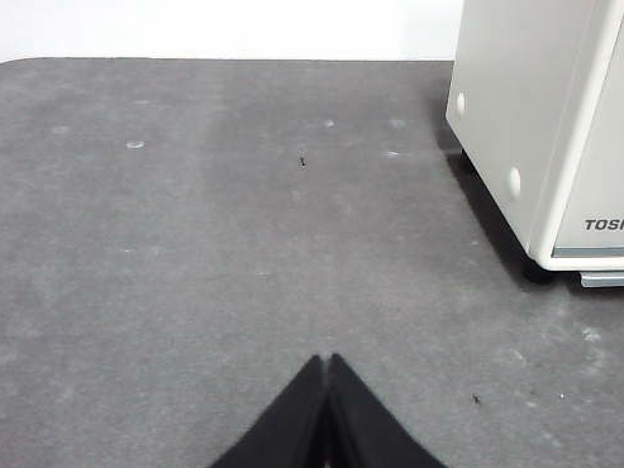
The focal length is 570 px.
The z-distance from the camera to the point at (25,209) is 404 millimetres.
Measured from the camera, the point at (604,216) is 294 millimetres away.
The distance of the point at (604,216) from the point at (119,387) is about 255 millimetres.
